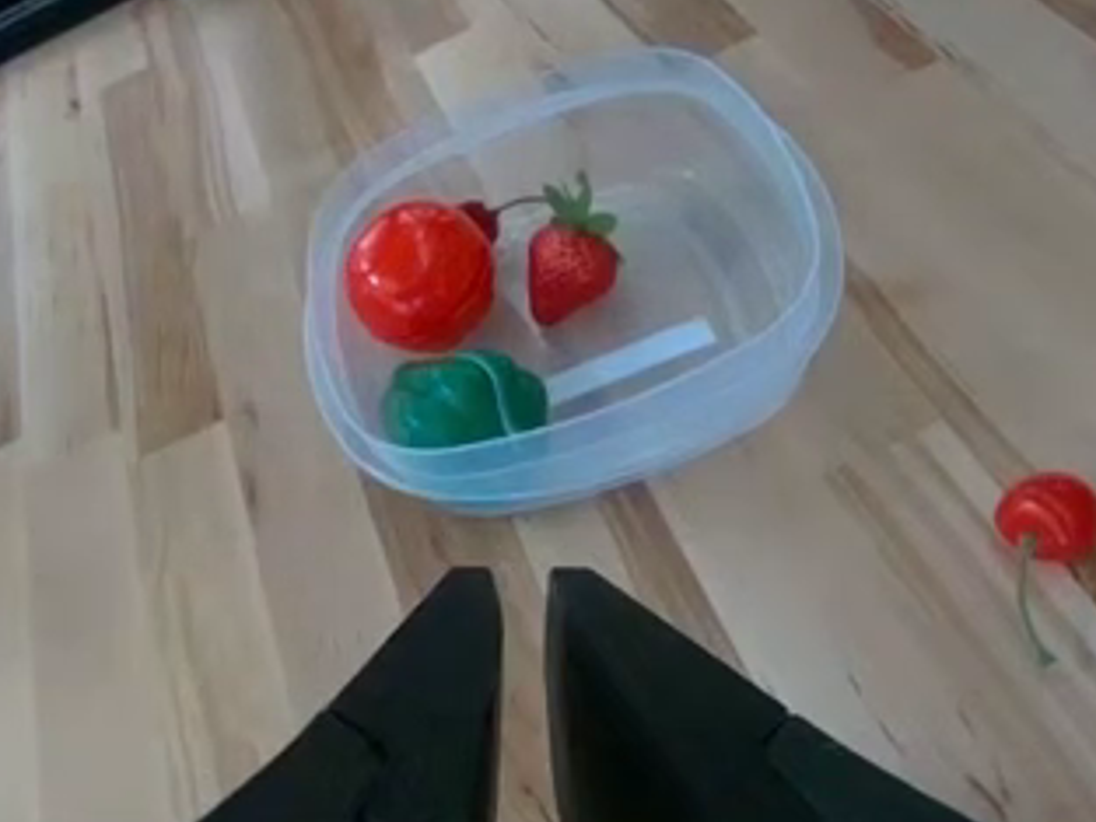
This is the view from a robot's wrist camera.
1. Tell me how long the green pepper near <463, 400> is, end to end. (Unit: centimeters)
5.2 centimeters.
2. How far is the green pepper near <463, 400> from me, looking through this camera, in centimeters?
35.7 centimeters.
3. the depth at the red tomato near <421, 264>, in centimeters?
39.6 centimeters.
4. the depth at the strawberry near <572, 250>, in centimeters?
39.5 centimeters.
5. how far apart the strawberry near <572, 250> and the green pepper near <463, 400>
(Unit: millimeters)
76 millimeters.
